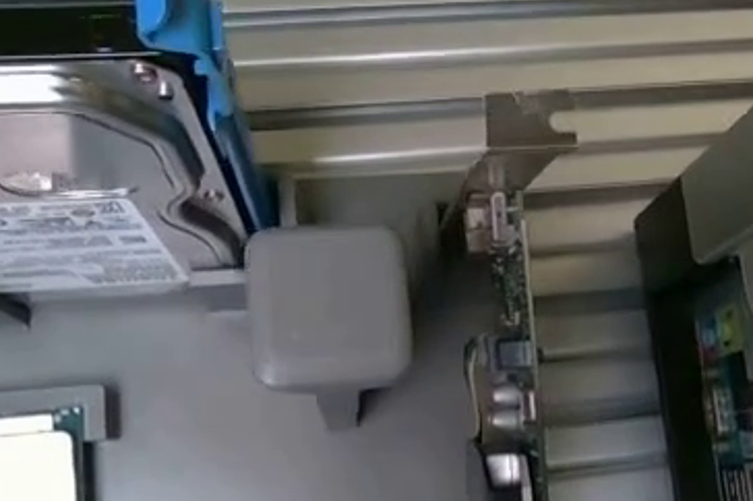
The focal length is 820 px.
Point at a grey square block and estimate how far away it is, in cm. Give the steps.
Location: (327, 288)
Endpoints: (324, 228), (334, 391)
Size in the image = √((334 - 324)² + (391 - 228)²) = 163 px
Real size ≈ 2.9 cm
Distance from the camera = focal length × real size / size in the image = 820 × 2.9 / 163 = 14.6 cm
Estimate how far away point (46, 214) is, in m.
0.185
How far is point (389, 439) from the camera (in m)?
0.279
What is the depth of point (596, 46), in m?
0.319
